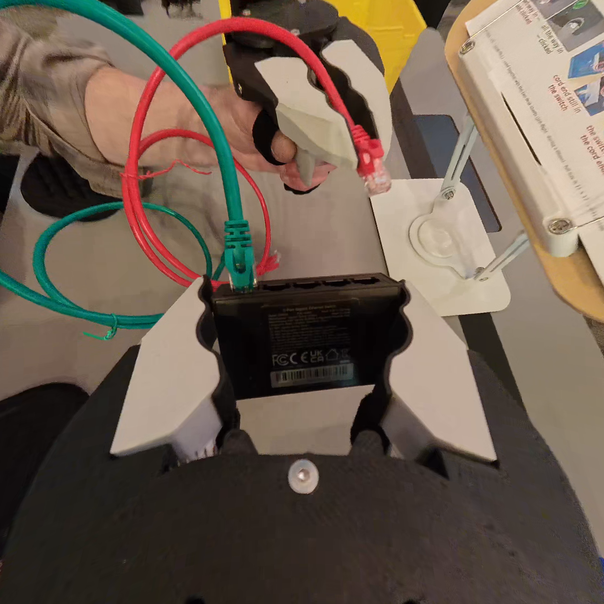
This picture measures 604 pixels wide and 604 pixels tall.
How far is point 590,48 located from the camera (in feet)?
0.62

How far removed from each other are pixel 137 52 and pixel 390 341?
26.09 inches

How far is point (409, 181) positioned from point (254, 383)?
415mm

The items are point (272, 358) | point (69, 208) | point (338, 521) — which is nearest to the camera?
point (338, 521)

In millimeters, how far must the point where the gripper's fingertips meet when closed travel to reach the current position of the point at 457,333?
275

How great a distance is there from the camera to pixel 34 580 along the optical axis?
0.04m

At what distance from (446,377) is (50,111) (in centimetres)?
44.5

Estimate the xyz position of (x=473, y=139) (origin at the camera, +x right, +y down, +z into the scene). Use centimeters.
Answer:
(20.1, -19.0, 29.6)

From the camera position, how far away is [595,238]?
0.547 ft

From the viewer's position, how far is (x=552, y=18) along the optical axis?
20.5 cm

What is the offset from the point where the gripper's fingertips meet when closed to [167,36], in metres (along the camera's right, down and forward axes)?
(-0.253, -0.482, 0.321)

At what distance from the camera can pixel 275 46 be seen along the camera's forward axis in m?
0.16

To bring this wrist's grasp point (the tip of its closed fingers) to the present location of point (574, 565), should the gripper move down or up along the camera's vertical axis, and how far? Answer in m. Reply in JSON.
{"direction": "down", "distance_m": 0.059}

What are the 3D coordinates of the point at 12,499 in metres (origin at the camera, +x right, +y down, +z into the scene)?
(-0.253, 0.172, 0.221)

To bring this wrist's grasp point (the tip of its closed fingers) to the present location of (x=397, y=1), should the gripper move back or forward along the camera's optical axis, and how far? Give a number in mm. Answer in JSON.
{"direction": "forward", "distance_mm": 260}

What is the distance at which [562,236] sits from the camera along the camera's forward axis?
0.17 m

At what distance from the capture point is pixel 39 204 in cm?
32.1

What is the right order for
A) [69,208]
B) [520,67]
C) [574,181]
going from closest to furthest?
[574,181], [520,67], [69,208]

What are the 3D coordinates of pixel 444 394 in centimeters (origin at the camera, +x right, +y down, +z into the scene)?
(4.0, 2.6, 7.1)

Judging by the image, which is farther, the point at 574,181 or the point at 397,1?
the point at 397,1

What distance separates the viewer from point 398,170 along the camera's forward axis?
0.41 metres

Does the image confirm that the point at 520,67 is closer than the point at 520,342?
Yes

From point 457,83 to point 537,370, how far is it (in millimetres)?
345

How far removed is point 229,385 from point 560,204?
237mm

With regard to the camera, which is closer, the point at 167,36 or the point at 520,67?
the point at 520,67

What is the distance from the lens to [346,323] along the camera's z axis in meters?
0.12

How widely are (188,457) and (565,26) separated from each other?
0.37 metres
